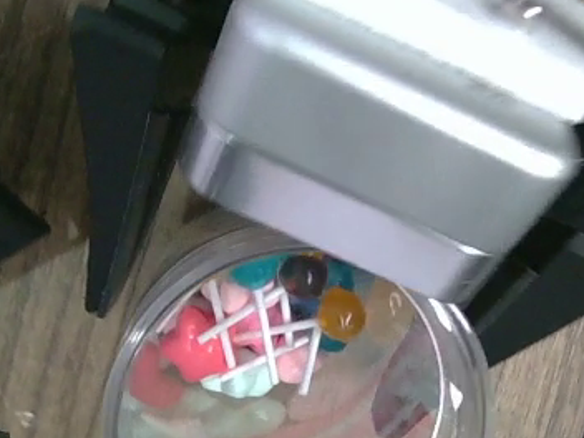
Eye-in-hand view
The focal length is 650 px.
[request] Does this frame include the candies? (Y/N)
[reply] Y
